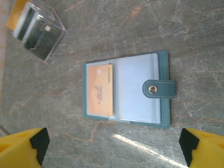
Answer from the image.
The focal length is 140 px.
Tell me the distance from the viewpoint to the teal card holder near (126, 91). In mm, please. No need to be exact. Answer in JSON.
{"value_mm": 209}
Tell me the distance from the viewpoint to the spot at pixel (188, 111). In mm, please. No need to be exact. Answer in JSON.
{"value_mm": 169}
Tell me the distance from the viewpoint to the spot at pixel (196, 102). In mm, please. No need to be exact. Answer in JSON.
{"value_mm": 164}
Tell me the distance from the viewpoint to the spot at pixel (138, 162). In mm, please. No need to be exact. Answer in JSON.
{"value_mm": 204}
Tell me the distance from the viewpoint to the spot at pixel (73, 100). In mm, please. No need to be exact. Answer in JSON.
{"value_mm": 290}
